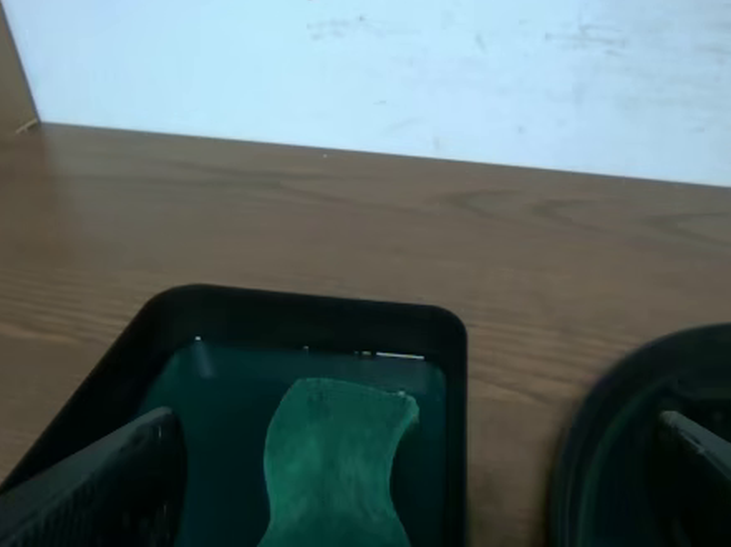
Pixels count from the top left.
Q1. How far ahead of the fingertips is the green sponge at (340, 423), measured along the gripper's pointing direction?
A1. 0.12 metres

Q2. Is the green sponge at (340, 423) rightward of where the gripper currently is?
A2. No

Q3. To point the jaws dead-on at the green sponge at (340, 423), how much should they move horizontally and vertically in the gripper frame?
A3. Left 0.04 metres; down 0.11 metres

